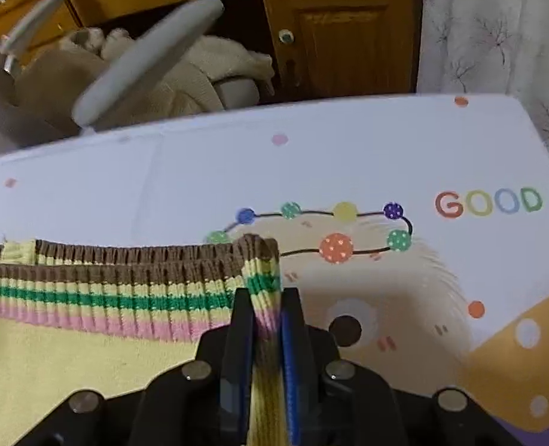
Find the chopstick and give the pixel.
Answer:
No chopstick in view, so I can't say.
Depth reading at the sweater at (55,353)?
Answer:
About 14.2 centimeters.
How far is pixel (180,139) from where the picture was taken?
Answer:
About 29.9 centimeters.
